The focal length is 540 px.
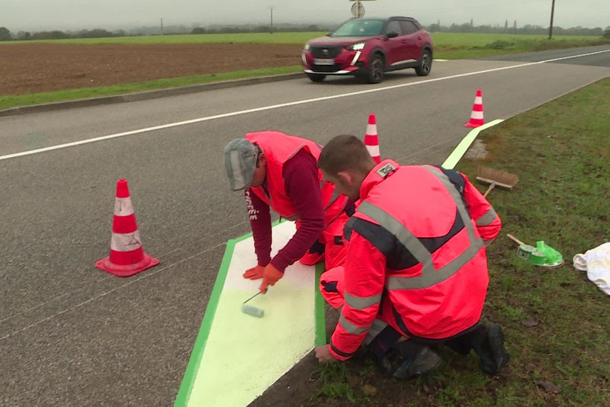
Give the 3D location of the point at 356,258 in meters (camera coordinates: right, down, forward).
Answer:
(0.21, 0.23, 2.26)

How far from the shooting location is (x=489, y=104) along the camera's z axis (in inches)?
447

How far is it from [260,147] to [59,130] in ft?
21.0

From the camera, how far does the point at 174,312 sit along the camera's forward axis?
10.6 feet

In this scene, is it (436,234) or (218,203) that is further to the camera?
(218,203)

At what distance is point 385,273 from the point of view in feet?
7.72

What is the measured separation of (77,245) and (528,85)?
44.7 ft

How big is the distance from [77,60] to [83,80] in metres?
12.0

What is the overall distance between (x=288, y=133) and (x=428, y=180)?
5924 millimetres

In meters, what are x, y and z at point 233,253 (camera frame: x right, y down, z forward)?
(-0.53, 0.37, 4.04)

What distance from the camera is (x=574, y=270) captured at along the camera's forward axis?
3.58 metres

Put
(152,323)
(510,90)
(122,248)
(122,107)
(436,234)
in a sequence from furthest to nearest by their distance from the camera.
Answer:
(510,90), (122,107), (122,248), (152,323), (436,234)

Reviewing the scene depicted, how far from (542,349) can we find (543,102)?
955cm

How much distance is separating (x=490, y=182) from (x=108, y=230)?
350 centimetres

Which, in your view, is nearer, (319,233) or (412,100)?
(319,233)

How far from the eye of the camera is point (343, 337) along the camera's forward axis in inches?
98.0

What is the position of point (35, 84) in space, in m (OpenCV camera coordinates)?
(-7.66, -3.39, 15.42)

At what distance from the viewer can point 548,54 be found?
29812 mm

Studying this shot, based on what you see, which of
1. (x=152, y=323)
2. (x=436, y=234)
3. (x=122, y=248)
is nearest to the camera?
(x=436, y=234)

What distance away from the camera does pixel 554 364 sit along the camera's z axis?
2648 mm

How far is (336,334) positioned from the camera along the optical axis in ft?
8.34

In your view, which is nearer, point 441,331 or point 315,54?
point 441,331

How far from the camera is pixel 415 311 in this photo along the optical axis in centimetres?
232
